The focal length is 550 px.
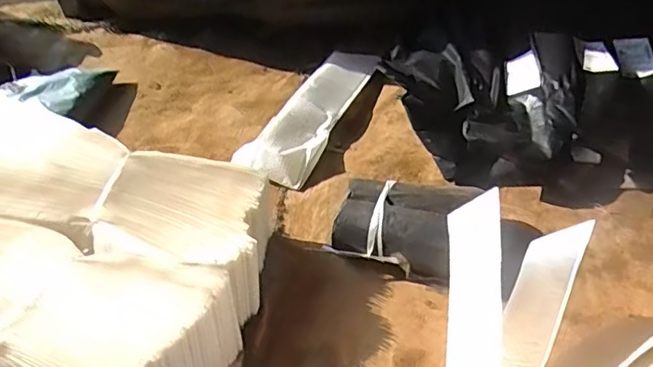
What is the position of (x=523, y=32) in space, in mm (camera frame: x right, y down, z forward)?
(453, -348, 1270)

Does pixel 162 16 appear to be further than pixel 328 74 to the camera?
Yes

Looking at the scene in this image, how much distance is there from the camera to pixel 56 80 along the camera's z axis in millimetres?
1364

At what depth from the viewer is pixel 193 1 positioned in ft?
5.335

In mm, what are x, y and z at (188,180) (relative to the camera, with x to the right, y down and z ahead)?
(-251, -6, 1004)

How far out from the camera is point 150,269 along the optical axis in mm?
883

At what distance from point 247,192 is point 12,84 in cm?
76.5

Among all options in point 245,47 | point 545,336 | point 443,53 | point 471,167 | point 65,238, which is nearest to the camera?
point 545,336

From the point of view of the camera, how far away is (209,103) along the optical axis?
4.756ft

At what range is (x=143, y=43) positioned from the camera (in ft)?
5.175

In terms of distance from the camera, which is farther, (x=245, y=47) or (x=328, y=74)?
(x=245, y=47)

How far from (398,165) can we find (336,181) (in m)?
0.142

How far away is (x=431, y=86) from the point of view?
1105 mm

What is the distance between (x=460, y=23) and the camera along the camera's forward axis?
1.307 meters

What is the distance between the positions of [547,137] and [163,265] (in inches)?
29.96

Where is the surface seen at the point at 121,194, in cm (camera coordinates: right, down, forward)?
(-36.6, 1.9, 98.8)

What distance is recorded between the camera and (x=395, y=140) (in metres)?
1.285

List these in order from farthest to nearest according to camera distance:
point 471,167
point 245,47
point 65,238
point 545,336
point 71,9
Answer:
point 245,47
point 71,9
point 471,167
point 65,238
point 545,336

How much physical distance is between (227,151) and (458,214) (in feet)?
2.151

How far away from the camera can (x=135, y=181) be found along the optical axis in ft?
3.274

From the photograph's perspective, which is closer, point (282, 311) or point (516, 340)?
point (516, 340)

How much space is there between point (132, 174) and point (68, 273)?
0.678 ft

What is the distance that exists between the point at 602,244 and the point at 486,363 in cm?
43.5
